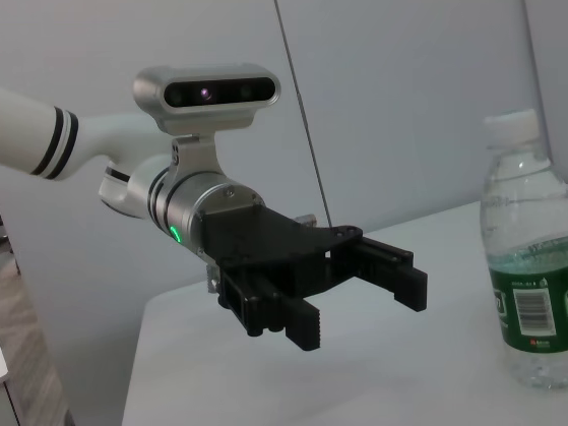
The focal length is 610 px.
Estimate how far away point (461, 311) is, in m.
0.545
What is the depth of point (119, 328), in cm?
82.4
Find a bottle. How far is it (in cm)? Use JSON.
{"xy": [532, 264], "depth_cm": 37.9}
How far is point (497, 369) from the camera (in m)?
0.439
